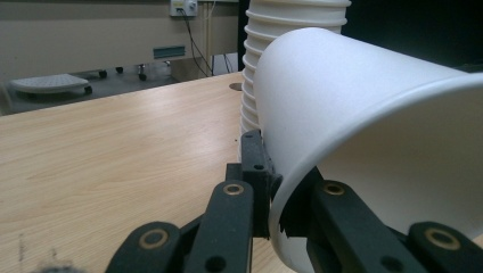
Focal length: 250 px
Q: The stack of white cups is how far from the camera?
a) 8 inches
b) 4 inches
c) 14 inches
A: a
